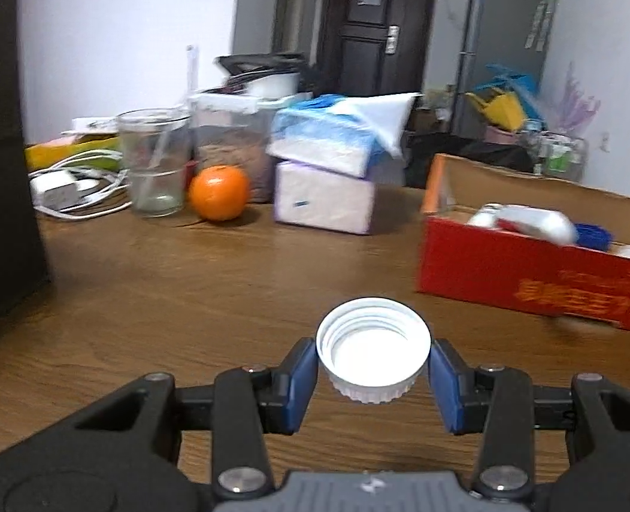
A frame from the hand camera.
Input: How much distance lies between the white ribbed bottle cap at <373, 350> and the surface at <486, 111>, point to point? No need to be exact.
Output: 271 centimeters
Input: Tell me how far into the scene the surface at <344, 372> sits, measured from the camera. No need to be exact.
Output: 15 centimeters
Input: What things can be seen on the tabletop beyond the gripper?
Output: There is a white charger with a cable, a clear glass, an orange fruit, a plastic container, tissue packs and an open red box.
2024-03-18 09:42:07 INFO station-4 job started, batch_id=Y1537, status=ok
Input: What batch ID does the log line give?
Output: The batch ID in the log line is Y1537.
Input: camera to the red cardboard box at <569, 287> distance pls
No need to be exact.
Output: 32 centimeters
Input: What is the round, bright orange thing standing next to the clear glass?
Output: It looks like an orange, the fruit.
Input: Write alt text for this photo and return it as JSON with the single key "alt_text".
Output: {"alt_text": "A black and blue gripper holds a white ribbed cap above a wooden table with household items in the background."}
